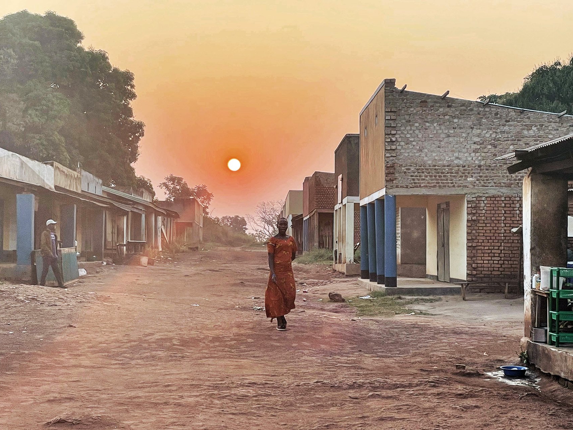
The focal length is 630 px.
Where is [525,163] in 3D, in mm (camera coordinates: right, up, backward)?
(2877, 619, -7612)

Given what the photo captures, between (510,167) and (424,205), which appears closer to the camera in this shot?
(510,167)

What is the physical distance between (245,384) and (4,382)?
2.33 meters

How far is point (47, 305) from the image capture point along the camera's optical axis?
1156cm

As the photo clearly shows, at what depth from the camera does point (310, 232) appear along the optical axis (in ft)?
130

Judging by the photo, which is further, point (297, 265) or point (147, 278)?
point (297, 265)

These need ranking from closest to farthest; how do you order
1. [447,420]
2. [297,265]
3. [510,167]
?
[447,420] → [510,167] → [297,265]

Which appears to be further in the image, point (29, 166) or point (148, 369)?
point (29, 166)

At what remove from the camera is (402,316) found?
12628 mm

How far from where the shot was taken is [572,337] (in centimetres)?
681

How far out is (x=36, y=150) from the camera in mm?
32028

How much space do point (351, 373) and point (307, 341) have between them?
2.00m

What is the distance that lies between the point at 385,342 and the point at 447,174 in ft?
25.8

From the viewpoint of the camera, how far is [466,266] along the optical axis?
1604 cm

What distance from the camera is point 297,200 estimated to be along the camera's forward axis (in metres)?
58.5

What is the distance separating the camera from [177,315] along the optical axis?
11.4 meters

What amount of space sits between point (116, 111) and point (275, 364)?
37.8 meters

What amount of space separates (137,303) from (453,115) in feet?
29.9

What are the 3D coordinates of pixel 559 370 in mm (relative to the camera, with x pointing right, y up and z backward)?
(2828, -1614, -6557)

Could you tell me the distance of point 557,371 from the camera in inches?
260

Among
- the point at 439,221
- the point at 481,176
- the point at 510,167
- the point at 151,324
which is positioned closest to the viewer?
the point at 510,167

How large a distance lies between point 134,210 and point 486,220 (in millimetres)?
20746

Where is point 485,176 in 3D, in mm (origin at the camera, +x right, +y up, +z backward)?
(5063, 976, -16071)
